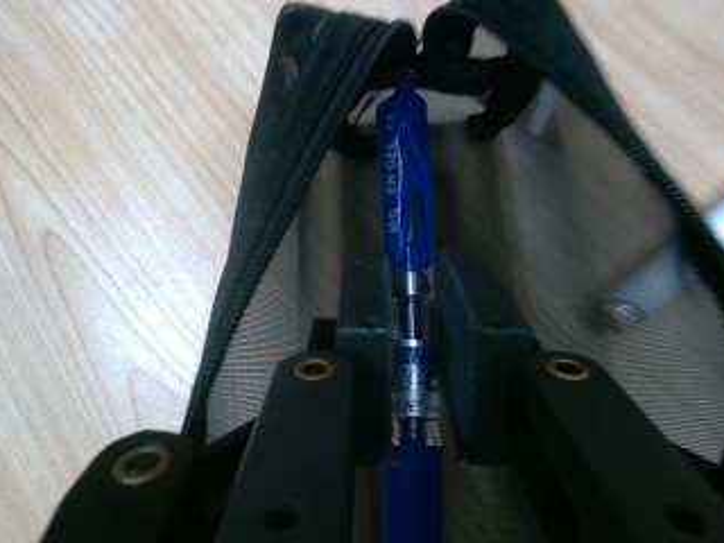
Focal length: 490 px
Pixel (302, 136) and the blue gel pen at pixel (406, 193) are 3.1 centimetres apart.
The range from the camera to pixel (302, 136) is 9.2 centimetres.
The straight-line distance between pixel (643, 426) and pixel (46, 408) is 16.7 centimetres.
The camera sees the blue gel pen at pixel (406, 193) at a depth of 11.3 centimetres.
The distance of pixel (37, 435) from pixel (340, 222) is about 11.6 centimetres.
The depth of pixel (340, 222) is 15.9 centimetres.
